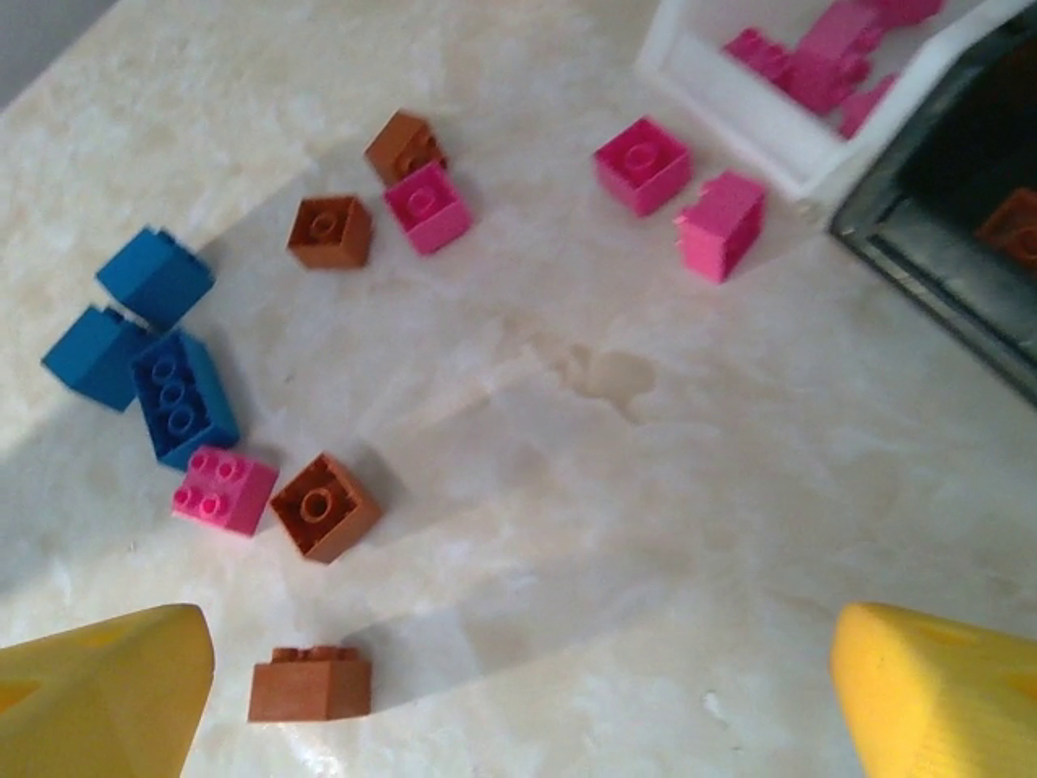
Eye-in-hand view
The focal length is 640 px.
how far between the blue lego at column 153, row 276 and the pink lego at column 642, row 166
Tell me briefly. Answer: Best guess: 0.247 meters.
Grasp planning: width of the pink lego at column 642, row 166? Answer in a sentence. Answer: My estimate is 0.036 meters.
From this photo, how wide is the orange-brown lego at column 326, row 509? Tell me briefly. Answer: Around 0.034 meters, I'd say.
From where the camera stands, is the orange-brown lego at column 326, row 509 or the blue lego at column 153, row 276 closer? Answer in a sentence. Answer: The orange-brown lego sits closer.
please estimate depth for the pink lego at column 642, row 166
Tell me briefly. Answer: 0.291 meters.
